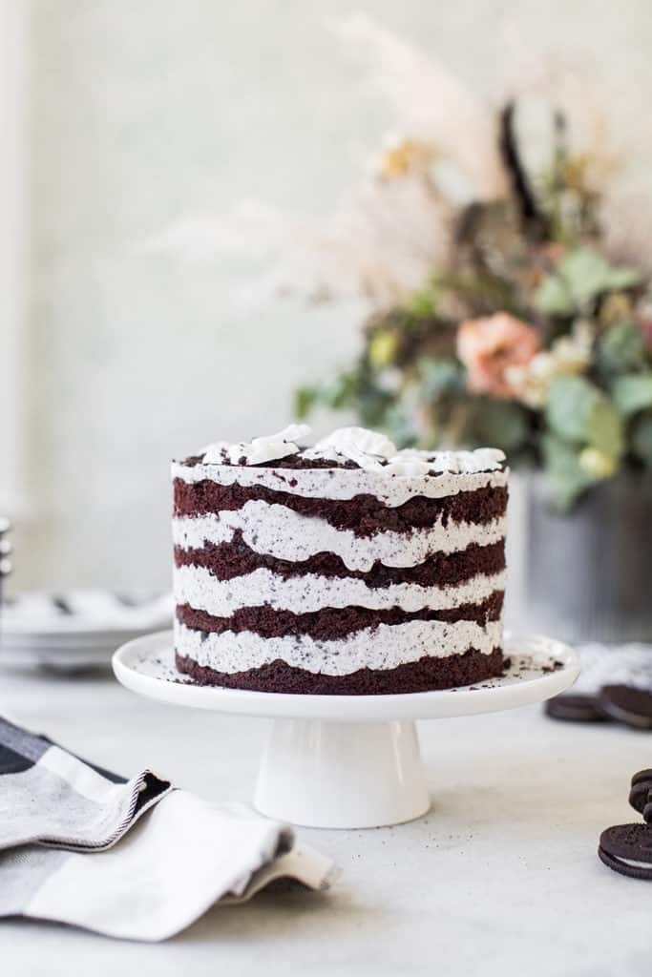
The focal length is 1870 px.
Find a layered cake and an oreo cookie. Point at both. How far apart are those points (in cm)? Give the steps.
Layered cake: at (339, 566), depth ≈ 79.2 cm
Oreo cookie: at (575, 708), depth ≈ 99.8 cm
Offset in the image plane ≈ 15.3 cm
Depth offset = 99.8 - 79.2 = 20.6 cm
Straight-line distance = sqrt(offset in the image plane^2 + depth offset^2) = sqrt(15.3^2 + 20.6^2) = 25.7 cm
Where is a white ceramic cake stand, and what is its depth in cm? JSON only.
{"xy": [348, 730], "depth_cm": 82.5}
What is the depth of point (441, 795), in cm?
85.9
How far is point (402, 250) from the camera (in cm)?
130.4
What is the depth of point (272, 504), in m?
0.794
